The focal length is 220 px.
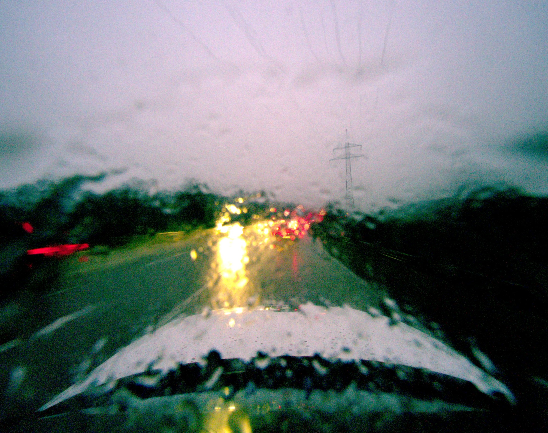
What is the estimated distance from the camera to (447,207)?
10.4 meters

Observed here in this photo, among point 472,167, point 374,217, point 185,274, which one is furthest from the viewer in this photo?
point 374,217

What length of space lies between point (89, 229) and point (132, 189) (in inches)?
1013

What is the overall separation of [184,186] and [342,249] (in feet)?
109

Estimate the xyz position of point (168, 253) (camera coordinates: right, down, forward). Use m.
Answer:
(-5.21, 1.81, 11.14)

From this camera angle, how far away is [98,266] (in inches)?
306

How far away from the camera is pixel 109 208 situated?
31.2 metres

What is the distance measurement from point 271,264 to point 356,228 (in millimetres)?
16382

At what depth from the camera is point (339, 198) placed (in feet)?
64.5

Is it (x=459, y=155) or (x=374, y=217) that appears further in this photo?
(x=374, y=217)

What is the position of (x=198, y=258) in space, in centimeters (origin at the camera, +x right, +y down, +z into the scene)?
(-321, 174, 957)

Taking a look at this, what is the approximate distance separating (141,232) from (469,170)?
63.6 feet

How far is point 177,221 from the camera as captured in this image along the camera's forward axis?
70.5ft

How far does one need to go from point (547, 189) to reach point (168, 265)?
12.0 metres

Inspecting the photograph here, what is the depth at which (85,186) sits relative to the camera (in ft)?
104

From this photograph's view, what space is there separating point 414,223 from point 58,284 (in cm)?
1475

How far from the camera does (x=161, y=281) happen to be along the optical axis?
579 centimetres

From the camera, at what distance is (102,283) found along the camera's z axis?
19.0 ft

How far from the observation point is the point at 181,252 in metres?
11.1

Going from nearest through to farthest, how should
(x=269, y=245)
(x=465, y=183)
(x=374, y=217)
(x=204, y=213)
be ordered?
(x=465, y=183), (x=269, y=245), (x=374, y=217), (x=204, y=213)

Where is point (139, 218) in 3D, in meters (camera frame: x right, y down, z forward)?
(-9.63, 0.13, 16.28)

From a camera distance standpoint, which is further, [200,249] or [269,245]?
[269,245]

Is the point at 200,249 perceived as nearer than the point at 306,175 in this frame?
Yes
